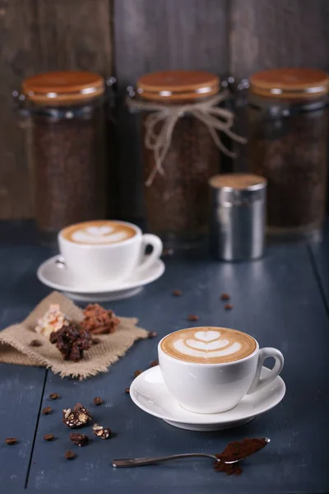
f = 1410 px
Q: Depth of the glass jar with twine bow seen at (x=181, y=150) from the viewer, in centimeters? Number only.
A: 177.7
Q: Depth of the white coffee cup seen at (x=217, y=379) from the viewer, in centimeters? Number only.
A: 127.8
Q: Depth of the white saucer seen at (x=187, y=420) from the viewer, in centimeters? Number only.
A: 129.0
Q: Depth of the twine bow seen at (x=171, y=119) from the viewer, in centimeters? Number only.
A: 175.0
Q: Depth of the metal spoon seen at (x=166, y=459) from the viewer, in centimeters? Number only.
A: 127.2
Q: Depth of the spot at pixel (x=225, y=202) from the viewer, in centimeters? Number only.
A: 173.6
